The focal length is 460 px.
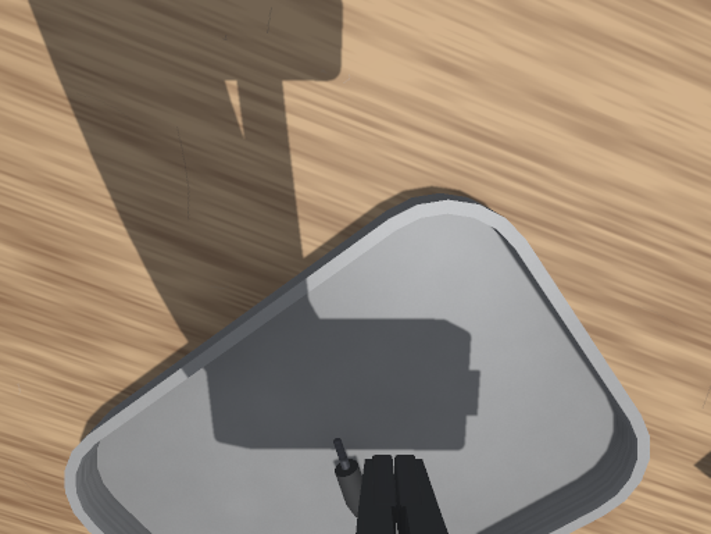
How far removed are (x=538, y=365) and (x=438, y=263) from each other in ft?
0.192

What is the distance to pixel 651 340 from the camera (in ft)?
0.596

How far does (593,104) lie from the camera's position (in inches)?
6.24

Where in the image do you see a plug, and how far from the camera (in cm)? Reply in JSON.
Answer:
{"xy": [347, 477], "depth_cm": 18.7}

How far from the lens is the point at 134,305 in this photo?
18.3cm

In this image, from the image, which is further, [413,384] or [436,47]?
[413,384]

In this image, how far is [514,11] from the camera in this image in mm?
151

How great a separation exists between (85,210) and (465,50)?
14.8cm

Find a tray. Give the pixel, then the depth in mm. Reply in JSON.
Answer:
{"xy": [378, 381], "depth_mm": 186}

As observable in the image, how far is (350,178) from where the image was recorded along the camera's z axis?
167 mm

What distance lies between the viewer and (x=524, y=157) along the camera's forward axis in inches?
6.45

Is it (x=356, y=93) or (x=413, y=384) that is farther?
(x=413, y=384)

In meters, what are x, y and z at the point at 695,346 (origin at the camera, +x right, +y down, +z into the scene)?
(0.134, 0.031, 0.182)

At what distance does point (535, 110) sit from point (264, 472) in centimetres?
17.9

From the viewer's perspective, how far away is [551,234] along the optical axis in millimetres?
171

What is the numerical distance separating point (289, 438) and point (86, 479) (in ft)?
0.283

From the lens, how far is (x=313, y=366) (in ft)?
0.607

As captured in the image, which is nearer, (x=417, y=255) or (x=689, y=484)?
(x=417, y=255)

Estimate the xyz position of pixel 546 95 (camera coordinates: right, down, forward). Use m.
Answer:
(0.065, -0.059, 0.158)
